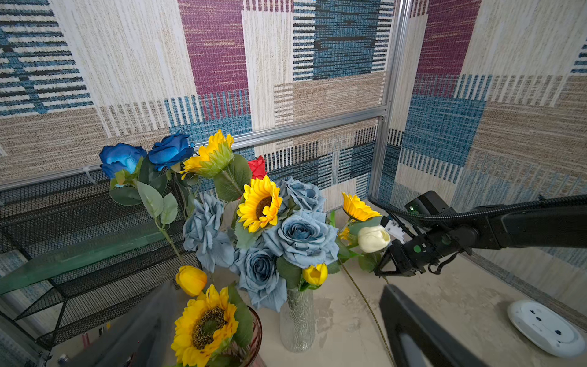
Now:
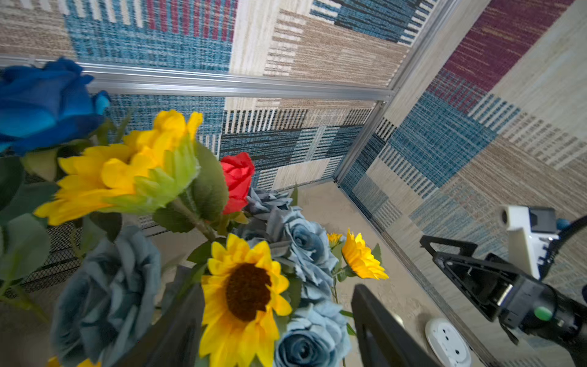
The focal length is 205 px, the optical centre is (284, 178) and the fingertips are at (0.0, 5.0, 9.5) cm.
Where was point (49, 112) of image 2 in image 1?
[177, 148]
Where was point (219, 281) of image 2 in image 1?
[251, 206]
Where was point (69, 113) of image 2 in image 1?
[183, 148]
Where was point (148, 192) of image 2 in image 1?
[213, 160]
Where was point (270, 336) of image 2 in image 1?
[273, 223]
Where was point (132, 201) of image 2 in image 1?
[208, 164]
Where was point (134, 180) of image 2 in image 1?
[208, 154]
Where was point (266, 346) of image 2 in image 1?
[271, 227]
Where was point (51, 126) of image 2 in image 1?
[177, 153]
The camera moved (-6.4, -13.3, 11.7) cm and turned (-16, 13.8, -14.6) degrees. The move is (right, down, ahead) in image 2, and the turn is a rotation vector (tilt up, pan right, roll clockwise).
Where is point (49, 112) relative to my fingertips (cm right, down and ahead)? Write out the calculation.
In image 1: (177, 148)
Lens distortion: small
Corrected for the turn = (177, 148) rotated by (16, -13.8, 14.6) degrees = (109, 30)
Shift in y = 30 - 112 = -82 px
Pixels from centre = 30 - 178 = -148 px
Depth = (focal length * move down - pixels from centre * move ahead) / shift = (205 * (-13.3) - (-148) * 11.7) / (-82) = (-2726.5 - (-1731.6)) / (-82) = -994.9 / (-82) = 12.1 cm
Right of the camera ~ -13.9 cm
Down from the camera ~ -3.7 cm
From the fingertips = (right, down, depth) - fingertips = (-13.9, -3.7, 12.1) - (0.0, 5.0, 9.5) = (-13.9, -8.7, 2.6) cm
Would the fingertips close on that exact spot? no
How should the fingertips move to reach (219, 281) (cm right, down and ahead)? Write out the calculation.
In image 1: (251, 206)
Lens distortion: small
Corrected for the turn = (251, 206) rotated by (16, -13.8, 14.6) degrees = (198, 132)
Shift in y = 132 - 281 = -149 px
Pixels from centre = 132 - 178 = -46 px
Depth = (focal length * move down - pixels from centre * move ahead) / shift = (205 * (-13.3) - (-46) * 11.7) / (-149) = (-2726.5 - (-538.2)) / (-149) = -2188.3 / (-149) = 14.7 cm
Right of the camera ~ -4.6 cm
Down from the camera ~ 6.9 cm
From the fingertips = (right, down, depth) - fingertips = (-4.6, 6.9, 14.7) - (0.0, 5.0, 9.5) = (-4.6, 1.9, 5.2) cm
Would the fingertips close on that exact spot? no
